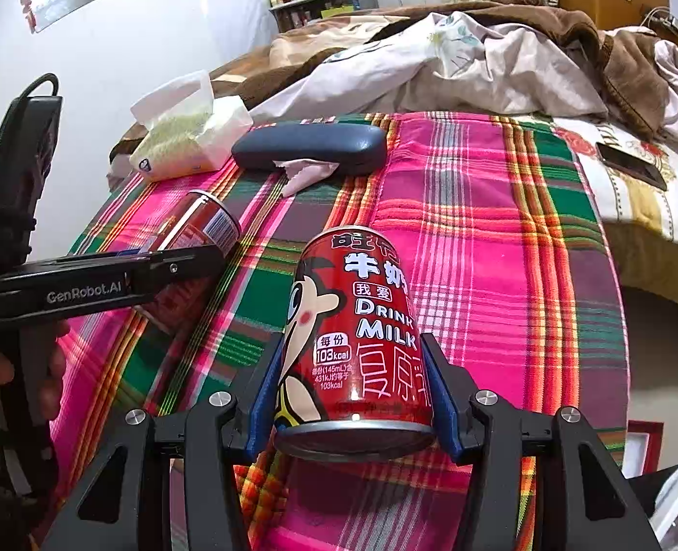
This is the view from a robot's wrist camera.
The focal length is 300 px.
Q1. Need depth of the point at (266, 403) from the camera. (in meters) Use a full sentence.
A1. The distance from the camera to the point at (266, 403) is 0.083 meters.

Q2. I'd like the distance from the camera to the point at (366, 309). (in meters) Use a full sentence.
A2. Seen from the camera, the point at (366, 309) lies at a depth of 0.093 meters.

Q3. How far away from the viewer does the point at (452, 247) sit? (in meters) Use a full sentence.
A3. Looking through the camera, the point at (452, 247) is about 0.163 meters away.

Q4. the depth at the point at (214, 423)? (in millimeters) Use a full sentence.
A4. Seen from the camera, the point at (214, 423) lies at a depth of 66 millimeters.

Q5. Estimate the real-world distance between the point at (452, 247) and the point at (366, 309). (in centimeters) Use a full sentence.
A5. distance from the point at (452, 247) to the point at (366, 309) is roughly 9.3 centimeters

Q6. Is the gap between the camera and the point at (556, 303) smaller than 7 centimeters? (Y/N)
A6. N.

